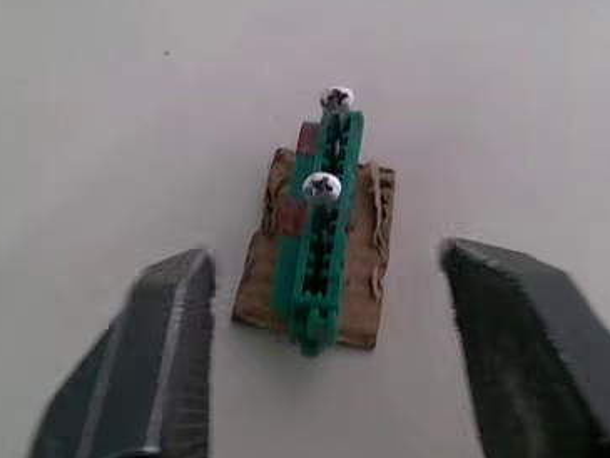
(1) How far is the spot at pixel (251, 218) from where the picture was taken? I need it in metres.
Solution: 0.146 m
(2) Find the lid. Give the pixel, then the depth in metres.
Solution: I can't tell, because I don't see any lid.
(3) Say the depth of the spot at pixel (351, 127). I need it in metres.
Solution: 0.136 m
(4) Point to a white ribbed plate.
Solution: I can't tell, because I don't see any white ribbed plate.
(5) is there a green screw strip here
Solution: yes
